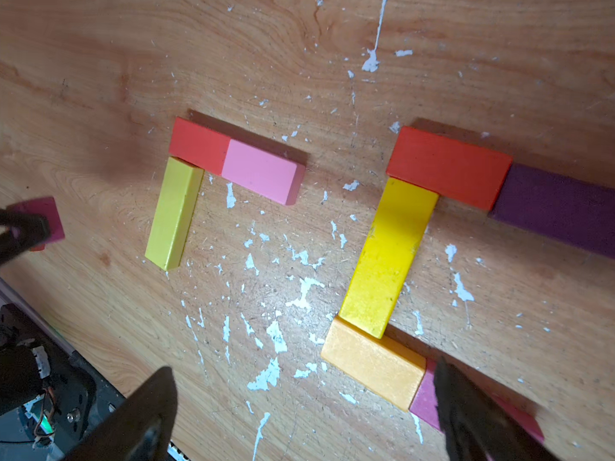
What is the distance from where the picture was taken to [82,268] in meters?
0.322

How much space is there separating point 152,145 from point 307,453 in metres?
0.280

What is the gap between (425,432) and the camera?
18.8cm

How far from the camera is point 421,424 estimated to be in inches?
7.45

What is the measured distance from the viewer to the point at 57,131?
32.8 cm

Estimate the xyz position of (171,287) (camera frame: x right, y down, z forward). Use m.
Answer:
(-0.127, 0.049, 0.270)

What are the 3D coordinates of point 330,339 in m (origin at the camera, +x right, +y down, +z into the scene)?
(0.015, 0.067, 0.194)

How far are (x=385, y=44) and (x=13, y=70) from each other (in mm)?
474

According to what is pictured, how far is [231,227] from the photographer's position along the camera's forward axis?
9.44 inches

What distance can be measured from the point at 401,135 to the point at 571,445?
0.596 feet

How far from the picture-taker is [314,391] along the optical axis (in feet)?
0.715

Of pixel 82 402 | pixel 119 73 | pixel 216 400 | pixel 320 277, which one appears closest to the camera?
pixel 320 277

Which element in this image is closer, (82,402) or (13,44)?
(82,402)

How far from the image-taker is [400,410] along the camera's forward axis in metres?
0.194

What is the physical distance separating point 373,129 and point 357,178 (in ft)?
0.105

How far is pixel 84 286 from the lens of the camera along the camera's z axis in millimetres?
323

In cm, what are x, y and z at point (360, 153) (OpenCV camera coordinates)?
(3.6, -4.9, 19.3)

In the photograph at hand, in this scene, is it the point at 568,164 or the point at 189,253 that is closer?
the point at 568,164

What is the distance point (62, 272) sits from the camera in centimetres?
33.9

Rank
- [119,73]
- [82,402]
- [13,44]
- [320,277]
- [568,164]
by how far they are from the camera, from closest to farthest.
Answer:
[568,164] → [320,277] → [119,73] → [82,402] → [13,44]

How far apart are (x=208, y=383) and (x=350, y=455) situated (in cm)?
13.0

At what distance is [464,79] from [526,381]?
164 millimetres

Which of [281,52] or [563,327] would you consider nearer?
[563,327]
